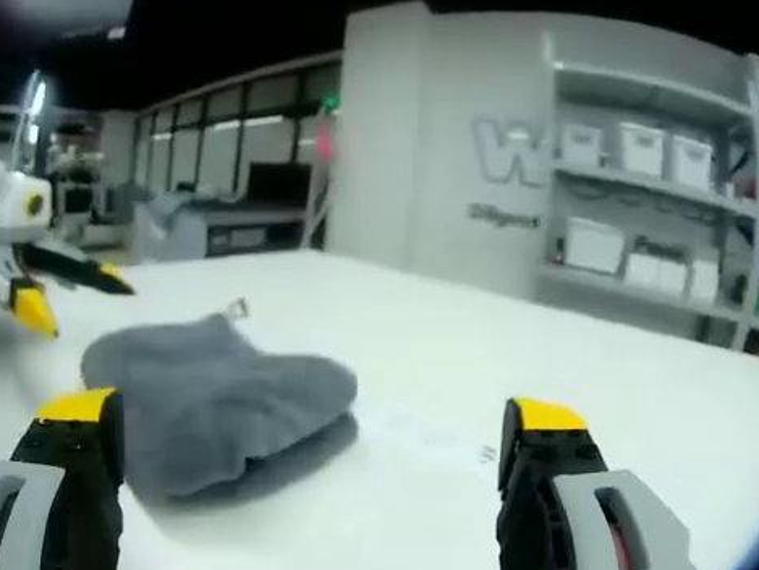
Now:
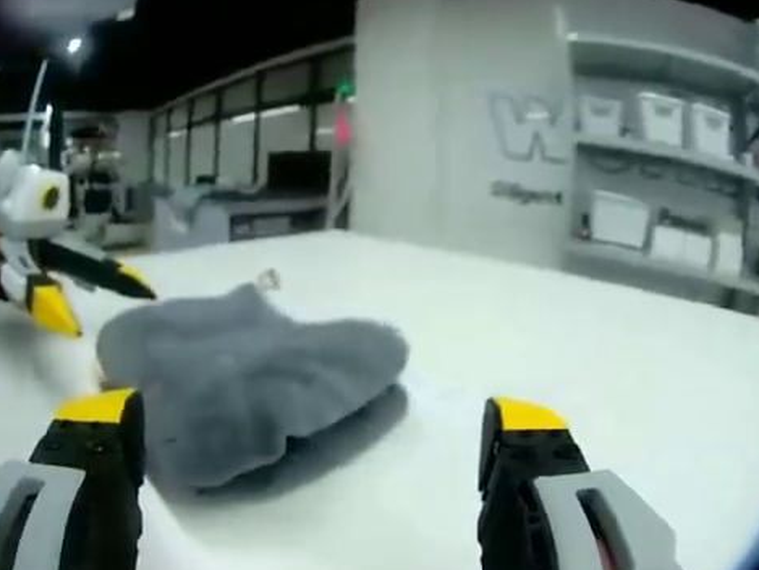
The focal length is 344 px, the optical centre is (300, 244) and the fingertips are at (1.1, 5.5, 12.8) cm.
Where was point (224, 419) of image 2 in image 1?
[195, 436]
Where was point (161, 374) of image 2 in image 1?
[141, 396]
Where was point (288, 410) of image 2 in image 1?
[249, 434]
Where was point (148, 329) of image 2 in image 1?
[129, 353]
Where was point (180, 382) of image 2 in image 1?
[158, 404]
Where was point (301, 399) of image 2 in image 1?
[260, 424]
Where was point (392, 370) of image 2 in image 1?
[343, 401]
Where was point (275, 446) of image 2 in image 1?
[237, 463]
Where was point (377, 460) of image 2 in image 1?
[328, 479]
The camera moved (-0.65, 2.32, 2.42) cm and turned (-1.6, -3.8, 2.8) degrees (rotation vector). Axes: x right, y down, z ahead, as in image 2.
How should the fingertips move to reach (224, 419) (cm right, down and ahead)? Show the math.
Match in image 1: (195, 436)
Lens distortion: too large to triangulate
Depth by eye ≈ 13.8 cm
Right of the camera ≈ -3.4 cm
Down from the camera ≈ 7.9 cm
From the fingertips = (right, down, depth) − fingertips = (-3.4, 7.9, 13.8) − (1.1, 5.5, 12.8) = (-4.5, 2.4, 1.0) cm
Would the fingertips close on that exact spot? no
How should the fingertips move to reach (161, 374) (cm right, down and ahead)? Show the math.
Match in image 1: (141, 396)
Lens distortion: too large to triangulate
Depth by eye ≈ 16.9 cm
Right of the camera ≈ -7.7 cm
Down from the camera ≈ 7.2 cm
From the fingertips = (right, down, depth) − fingertips = (-7.7, 7.2, 16.9) − (1.1, 5.5, 12.8) = (-8.8, 1.7, 4.1) cm
Would the fingertips close on that exact spot? no
